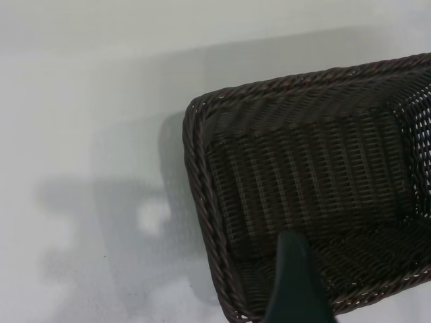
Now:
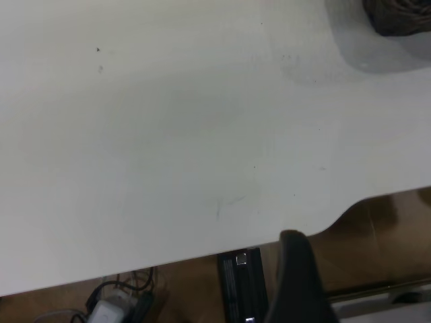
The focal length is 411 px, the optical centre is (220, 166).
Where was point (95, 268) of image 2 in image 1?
out of view
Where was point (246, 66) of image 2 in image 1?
[82, 309]
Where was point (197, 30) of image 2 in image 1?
[22, 267]
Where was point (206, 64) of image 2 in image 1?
[33, 311]
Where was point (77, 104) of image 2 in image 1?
out of view
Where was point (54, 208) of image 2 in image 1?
out of view
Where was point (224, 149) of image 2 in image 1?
out of view
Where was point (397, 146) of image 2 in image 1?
out of view
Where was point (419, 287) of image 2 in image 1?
out of view
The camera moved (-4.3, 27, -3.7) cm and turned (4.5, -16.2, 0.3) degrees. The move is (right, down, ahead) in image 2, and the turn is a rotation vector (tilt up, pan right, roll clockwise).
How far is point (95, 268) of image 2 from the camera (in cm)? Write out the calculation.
Same point in image 1: out of view, so can't triangulate
Depth ≈ 38.9 cm
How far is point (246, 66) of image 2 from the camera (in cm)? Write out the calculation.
Same point in image 1: (82, 309)
Lens distortion: small
With the camera's turn undone = (82, 309) rotated by (-4.5, 16.2, -0.3) degrees = (202, 338)
Parallax in y = 338 − 66 = 272 px
Pixels from centre = 338 − 166 = 172 px
Depth = (focal length × move down − pixels from centre × move ahead) / parallax = (411 × 27 − 172 × (-3.7)) / 272 = (11097 − (-636.4)) / 272 = 11733.4 / 272 = 43.1 cm
